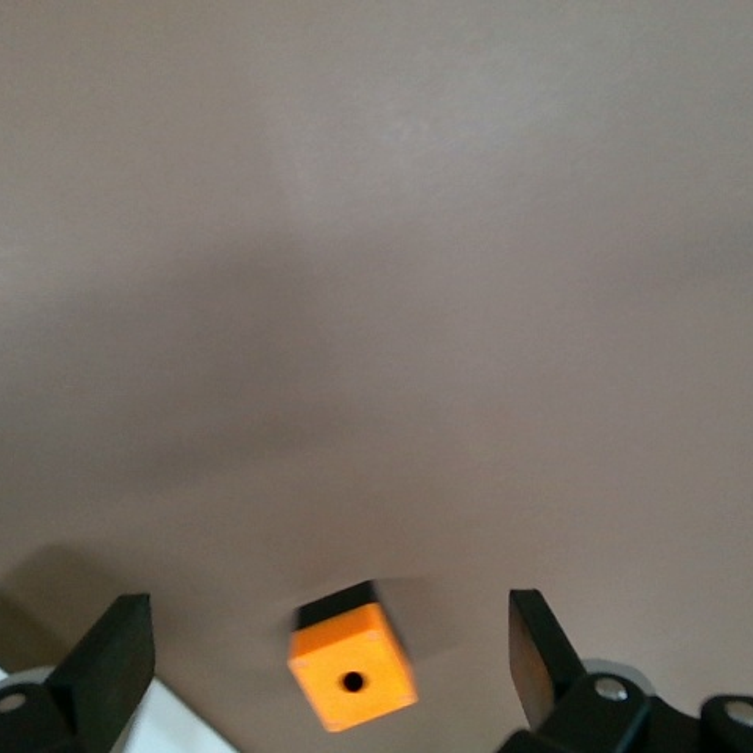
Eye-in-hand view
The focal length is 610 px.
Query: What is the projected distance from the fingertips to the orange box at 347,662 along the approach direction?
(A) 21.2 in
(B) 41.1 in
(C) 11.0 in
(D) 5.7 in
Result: (C) 11.0 in
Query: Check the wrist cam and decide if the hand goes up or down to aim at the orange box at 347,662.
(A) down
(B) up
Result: (A) down
